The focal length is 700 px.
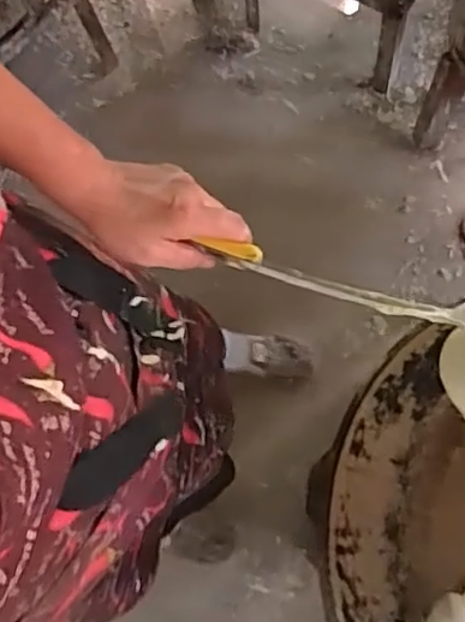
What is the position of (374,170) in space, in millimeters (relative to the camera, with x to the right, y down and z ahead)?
(321, -324, 1523)

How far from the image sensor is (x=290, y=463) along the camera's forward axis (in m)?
1.394

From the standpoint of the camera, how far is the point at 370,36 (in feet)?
5.146

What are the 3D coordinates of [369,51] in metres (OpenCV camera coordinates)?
(0.328, -0.623, 1.562)

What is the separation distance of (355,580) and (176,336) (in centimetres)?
24.7

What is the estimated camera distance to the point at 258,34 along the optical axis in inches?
64.81

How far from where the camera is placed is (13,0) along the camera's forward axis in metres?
1.248

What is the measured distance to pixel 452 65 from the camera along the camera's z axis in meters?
1.222

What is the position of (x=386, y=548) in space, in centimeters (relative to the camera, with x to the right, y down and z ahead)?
(11.8, 17.1, 56.3)

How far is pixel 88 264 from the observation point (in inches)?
21.27

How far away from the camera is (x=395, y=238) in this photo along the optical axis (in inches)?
58.89

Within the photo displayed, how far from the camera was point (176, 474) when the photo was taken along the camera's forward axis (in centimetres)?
68.3

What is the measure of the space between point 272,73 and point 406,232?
20.40 inches

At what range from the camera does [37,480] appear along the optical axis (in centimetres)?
26.5
